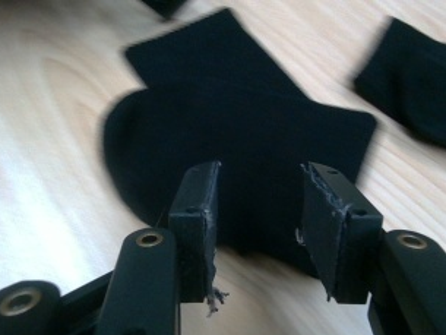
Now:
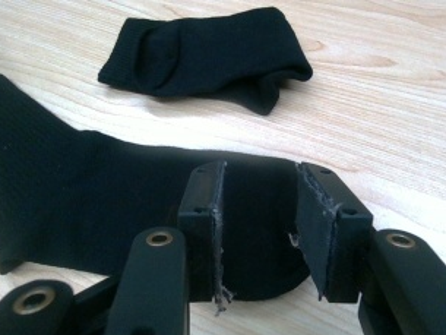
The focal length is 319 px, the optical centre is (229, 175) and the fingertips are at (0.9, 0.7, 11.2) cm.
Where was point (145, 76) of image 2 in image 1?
[404, 97]
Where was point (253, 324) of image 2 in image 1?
out of view
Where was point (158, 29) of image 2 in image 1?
[433, 49]
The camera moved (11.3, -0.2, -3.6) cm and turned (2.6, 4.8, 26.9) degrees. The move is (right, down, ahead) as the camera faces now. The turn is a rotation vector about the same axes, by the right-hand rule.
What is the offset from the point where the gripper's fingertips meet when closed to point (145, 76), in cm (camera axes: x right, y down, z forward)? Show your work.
In image 1: (404, 97)
Lens distortion: small
With the camera's turn undone = (404, 97) rotated by (-2.6, -4.8, -26.9) degrees = (322, 53)
Shift in x = 322 - 145 = 177 px
Pixels from centre = 322 - 229 = 93 px
Depth = (focal length * move right - pixels from centre * move ahead) / shift = (319 * 11.3 - 93 * (-3.6)) / 177 = (3604.7 - (-334.8)) / 177 = 3939.5 / 177 = 22.3 cm
Right of the camera = (x - centre x) * depth / focal length = (145 - 229) * 22.3 / 319 = -5.9 cm
Down from the camera = (y - centre y) * depth / focal length = (76 - 175) * 22.3 / 319 = -6.9 cm
From the fingertips = (right, down, depth) - fingertips = (-5.9, -6.9, 22.3) - (0.9, 0.7, 11.2) = (-6.8, -7.6, 11.1) cm
Between the fingers? no
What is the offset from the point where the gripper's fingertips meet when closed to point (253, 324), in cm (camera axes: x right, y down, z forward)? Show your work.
In image 1: out of view, so can't triangulate
Depth by eye ≈ 14.6 cm
Right of the camera = (x - centre x) * depth / focal length = (253 - 229) * 14.6 / 319 = 1.1 cm
Down from the camera = (y - centre y) * depth / focal length = (324 - 175) * 14.6 / 319 = 6.8 cm
From the fingertips = (right, down, depth) - fingertips = (1.1, 6.8, 14.6) - (0.9, 0.7, 11.2) = (0.2, 6.1, 3.4) cm
Between the fingers? no
